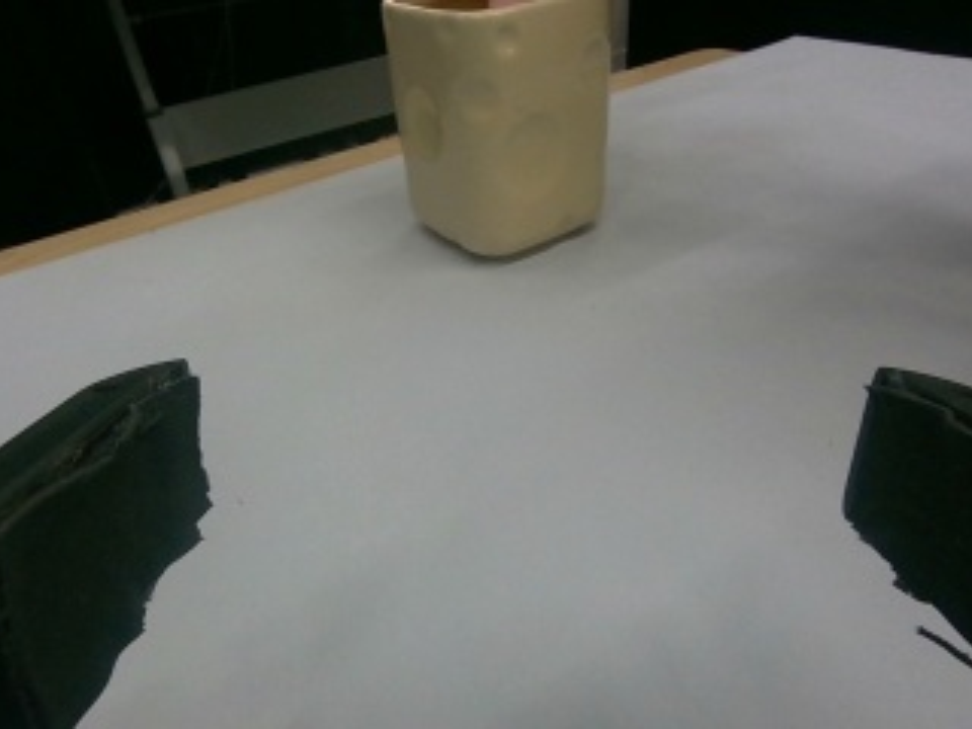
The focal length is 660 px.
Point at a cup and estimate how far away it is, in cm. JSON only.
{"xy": [499, 62], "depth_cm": 26.3}
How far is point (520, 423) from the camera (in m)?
0.230
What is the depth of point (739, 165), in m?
0.391
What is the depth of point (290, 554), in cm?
19.4
